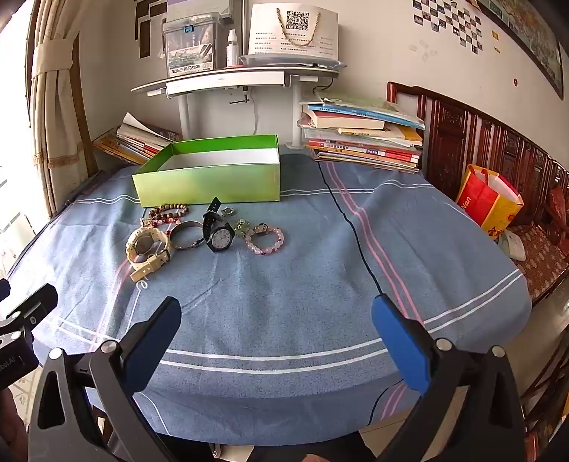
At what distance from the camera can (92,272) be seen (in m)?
0.249

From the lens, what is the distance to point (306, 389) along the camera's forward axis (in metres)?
0.161

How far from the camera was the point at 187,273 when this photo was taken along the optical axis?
0.266 m

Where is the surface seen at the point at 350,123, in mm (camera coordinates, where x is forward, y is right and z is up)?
(469, 153, 246)

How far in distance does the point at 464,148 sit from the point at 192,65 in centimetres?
107.7

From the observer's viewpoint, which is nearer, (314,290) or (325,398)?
(325,398)

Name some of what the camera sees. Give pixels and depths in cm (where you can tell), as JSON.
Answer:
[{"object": "carved wooden bench", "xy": [503, 154]}, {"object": "cloth-covered table", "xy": [281, 288], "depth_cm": 25.3}]

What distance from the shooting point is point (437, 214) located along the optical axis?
384 millimetres

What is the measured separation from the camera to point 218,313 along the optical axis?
0.730 ft

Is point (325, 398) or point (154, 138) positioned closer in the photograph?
point (325, 398)

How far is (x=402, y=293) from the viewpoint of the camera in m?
0.242

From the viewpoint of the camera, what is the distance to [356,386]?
0.160 metres

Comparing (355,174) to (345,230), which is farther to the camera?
(355,174)

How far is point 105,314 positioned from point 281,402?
22.4 centimetres

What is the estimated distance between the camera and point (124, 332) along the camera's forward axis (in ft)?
0.616

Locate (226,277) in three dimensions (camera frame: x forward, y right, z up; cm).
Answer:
(26.4, -6.9, -5.6)

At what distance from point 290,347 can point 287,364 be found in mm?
18

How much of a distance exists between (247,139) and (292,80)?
0.182m
